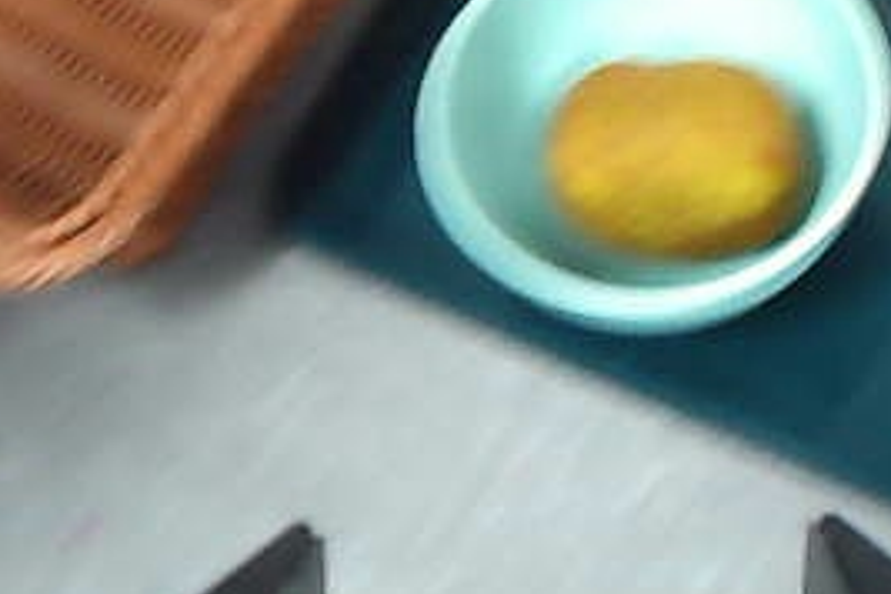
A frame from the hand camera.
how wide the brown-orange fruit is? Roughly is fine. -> 7 cm
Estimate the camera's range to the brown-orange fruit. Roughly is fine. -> 40 cm
